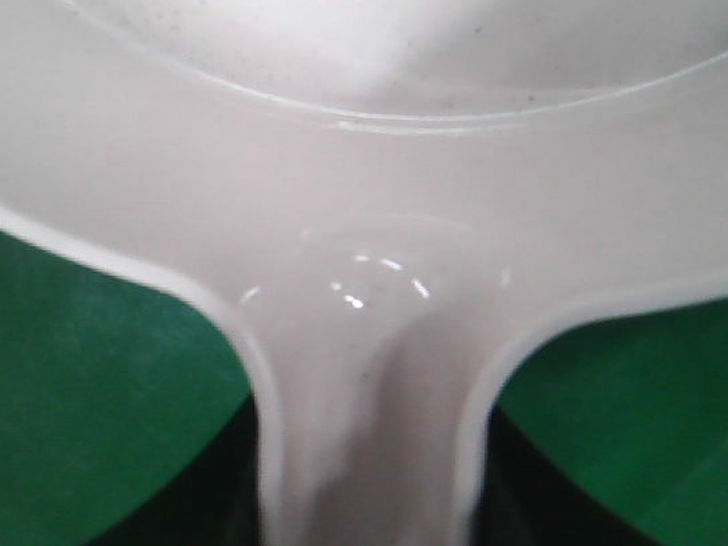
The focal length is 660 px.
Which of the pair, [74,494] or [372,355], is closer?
[372,355]

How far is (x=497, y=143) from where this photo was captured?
0.398 ft

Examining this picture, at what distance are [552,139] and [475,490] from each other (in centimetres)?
6.2

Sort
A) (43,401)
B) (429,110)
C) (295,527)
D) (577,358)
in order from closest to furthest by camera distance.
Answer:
(295,527)
(429,110)
(577,358)
(43,401)

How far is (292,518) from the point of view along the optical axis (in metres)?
0.097

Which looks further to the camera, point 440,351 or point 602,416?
point 602,416

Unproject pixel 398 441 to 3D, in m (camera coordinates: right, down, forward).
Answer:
(0.005, 0.025, 0.100)

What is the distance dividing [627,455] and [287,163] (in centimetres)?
11.7

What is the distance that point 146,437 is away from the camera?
0.191m

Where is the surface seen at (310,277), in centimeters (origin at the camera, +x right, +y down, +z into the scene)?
(-0.9, 0.1, 11.0)

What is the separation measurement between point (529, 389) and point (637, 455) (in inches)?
1.29

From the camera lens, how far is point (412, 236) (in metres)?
0.112

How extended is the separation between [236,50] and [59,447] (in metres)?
0.131

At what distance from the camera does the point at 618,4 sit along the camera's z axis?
0.117 meters

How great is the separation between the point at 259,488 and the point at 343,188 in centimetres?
5.1

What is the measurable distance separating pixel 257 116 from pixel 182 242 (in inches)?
1.36

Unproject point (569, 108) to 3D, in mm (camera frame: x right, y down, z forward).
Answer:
(38, -30, 122)

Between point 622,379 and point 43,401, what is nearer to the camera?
point 622,379

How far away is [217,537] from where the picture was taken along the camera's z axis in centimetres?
7.7

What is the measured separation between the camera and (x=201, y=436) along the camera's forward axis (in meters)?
0.187

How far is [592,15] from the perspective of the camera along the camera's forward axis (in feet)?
0.390

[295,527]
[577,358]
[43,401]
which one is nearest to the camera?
[295,527]

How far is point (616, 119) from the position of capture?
0.117m
